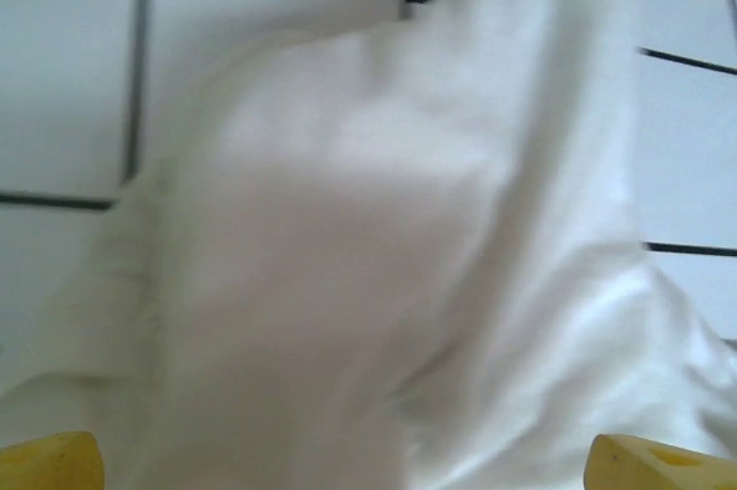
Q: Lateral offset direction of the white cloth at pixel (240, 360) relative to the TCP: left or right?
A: Looks like left.
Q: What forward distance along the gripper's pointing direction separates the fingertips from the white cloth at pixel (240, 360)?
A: Roughly 44 millimeters.
